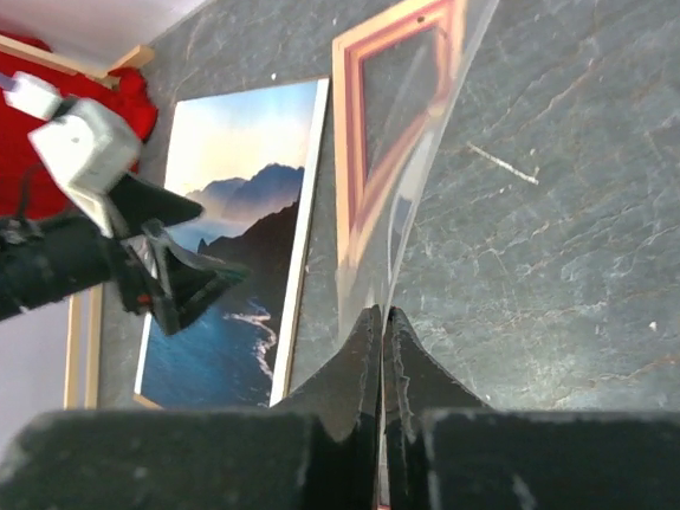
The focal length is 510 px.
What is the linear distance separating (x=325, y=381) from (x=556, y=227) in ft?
0.956

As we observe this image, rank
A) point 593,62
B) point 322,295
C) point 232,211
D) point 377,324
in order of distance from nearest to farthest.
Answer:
1. point 377,324
2. point 593,62
3. point 322,295
4. point 232,211

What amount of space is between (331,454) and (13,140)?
821mm

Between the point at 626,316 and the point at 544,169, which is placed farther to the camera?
the point at 544,169

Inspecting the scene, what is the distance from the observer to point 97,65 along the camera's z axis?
876mm

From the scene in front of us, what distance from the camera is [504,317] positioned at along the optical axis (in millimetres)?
357

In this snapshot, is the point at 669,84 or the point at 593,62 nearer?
the point at 669,84

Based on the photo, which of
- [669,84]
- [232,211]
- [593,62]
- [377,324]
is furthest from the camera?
[232,211]

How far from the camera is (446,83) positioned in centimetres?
41.2

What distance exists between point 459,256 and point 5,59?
745 mm

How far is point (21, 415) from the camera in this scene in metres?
0.838

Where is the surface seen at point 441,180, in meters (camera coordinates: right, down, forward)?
(0.082, -0.060, 0.406)

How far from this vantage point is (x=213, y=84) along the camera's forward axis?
0.663m

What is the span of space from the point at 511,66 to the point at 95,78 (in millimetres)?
706

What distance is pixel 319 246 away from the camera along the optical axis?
49.8 cm

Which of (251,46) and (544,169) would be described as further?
(251,46)

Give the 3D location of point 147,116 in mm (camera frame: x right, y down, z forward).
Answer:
(-270, -195, 751)

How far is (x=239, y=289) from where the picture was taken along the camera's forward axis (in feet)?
1.892

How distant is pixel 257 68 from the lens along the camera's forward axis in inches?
23.58

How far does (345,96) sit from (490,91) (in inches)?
5.58

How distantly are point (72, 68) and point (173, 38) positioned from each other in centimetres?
18.7

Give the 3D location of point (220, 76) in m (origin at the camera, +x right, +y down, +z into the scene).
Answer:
(-0.147, -0.222, 0.653)

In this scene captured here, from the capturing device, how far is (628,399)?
11.58 inches
